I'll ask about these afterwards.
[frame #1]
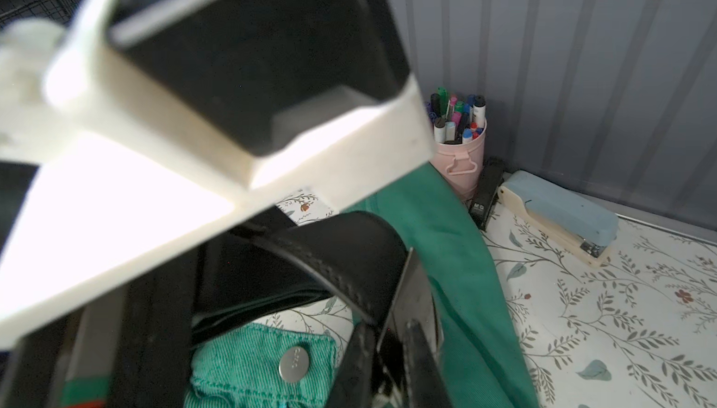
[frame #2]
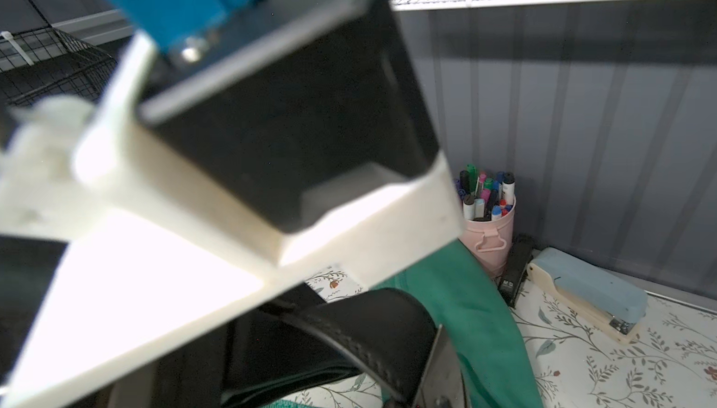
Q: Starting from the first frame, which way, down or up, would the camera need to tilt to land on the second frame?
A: up
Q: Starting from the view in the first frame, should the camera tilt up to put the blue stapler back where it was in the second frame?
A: yes
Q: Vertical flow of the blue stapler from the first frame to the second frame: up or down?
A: down
